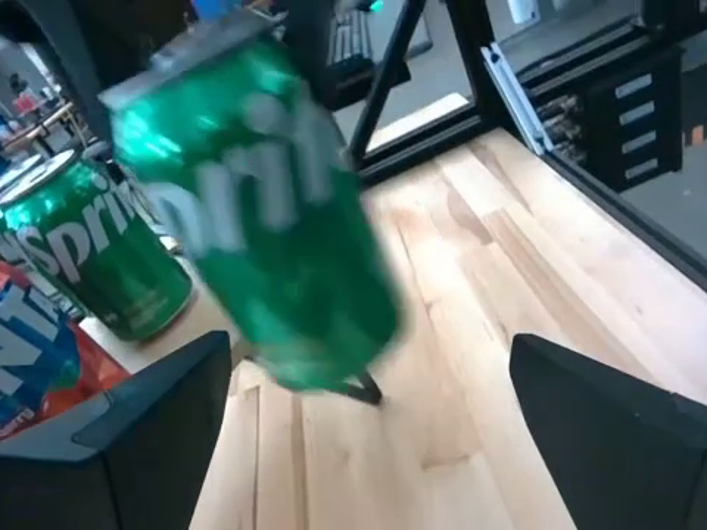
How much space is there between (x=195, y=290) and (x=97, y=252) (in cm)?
7.9

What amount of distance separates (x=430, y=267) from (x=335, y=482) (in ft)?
0.75

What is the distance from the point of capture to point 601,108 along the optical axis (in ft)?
2.09

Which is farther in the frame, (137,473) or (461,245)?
(461,245)

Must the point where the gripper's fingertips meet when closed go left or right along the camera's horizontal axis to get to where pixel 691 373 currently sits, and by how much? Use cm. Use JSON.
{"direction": "right", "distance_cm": 20.5}

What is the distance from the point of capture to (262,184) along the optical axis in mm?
134

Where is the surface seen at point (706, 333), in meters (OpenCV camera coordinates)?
(0.229, 0.045, 0.320)

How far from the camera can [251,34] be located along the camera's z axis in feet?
0.43

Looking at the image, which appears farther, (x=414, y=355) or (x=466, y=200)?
(x=466, y=200)

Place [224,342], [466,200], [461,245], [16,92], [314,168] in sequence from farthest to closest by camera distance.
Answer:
1. [16,92]
2. [466,200]
3. [461,245]
4. [314,168]
5. [224,342]

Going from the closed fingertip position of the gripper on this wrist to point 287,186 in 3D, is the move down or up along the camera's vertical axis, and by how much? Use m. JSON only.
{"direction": "up", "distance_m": 0.043}

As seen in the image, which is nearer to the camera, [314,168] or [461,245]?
[314,168]

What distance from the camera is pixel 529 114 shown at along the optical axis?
566 mm

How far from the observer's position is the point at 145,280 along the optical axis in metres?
0.30

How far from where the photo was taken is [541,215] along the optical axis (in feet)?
1.56

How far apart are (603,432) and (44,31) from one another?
0.601 feet

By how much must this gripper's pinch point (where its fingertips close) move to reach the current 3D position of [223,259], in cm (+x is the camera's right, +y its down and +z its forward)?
(-4.4, -2.2, 3.4)

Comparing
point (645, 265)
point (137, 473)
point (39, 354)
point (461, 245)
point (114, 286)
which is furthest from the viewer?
point (461, 245)

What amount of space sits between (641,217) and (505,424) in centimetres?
22.8

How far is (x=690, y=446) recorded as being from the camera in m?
0.06

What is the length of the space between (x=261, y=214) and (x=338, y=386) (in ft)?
0.24

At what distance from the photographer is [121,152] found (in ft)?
0.44

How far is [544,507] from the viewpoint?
27.9 cm

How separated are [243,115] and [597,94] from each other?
634 mm

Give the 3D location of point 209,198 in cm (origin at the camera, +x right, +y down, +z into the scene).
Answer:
(-4.1, -1.9, 13.3)

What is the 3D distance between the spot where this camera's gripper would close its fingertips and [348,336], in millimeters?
55

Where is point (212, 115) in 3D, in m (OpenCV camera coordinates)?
(-0.038, -0.040, 0.125)
